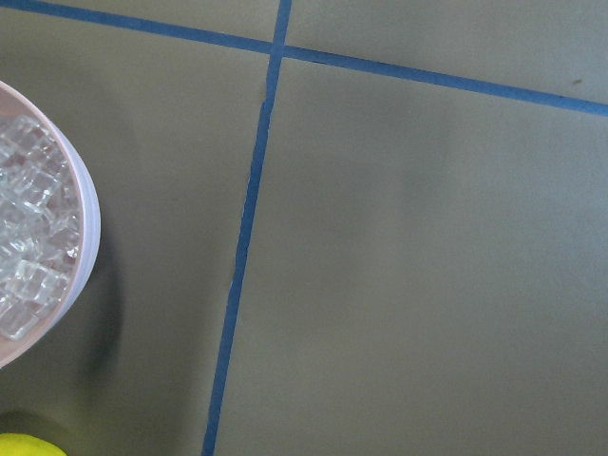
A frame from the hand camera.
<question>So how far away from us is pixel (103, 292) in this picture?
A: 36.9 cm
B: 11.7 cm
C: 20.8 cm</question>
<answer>A</answer>
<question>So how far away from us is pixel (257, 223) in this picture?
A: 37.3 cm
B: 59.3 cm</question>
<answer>A</answer>
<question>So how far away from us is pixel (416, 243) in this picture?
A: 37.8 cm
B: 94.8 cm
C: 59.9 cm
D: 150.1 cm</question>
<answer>A</answer>
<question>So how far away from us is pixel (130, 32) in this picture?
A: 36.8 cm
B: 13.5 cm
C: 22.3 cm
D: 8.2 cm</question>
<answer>A</answer>
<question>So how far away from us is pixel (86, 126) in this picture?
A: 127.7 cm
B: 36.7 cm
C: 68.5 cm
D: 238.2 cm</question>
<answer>B</answer>
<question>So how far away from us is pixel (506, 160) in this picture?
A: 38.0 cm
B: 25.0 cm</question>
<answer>A</answer>
